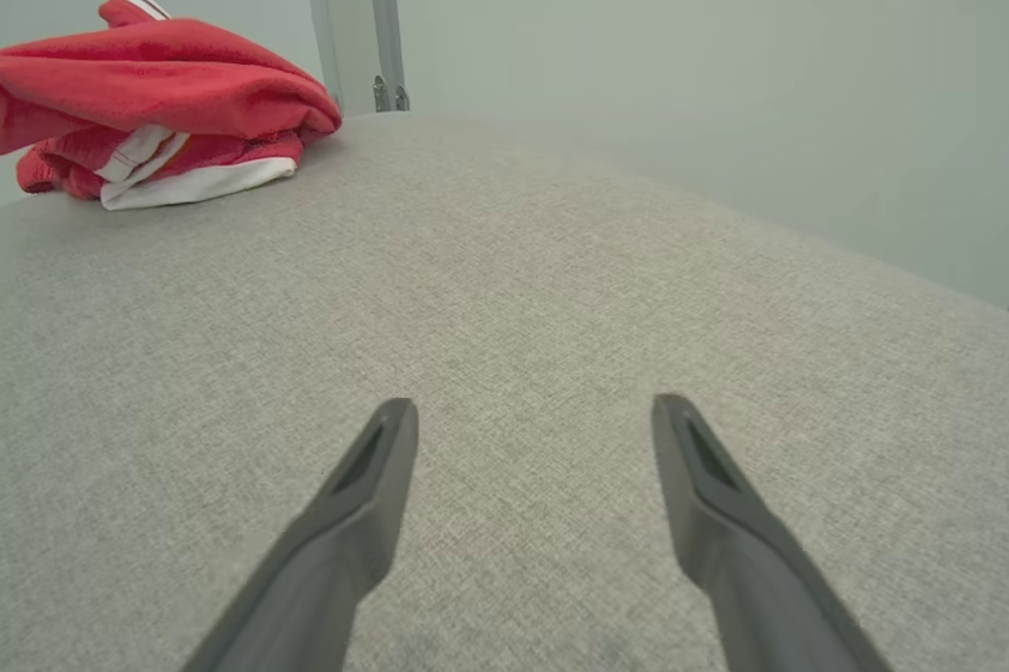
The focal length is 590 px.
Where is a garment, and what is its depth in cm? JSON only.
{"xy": [165, 115], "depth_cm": 31.0}
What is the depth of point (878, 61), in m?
0.524
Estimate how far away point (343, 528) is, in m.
0.078
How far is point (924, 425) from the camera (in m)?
0.204
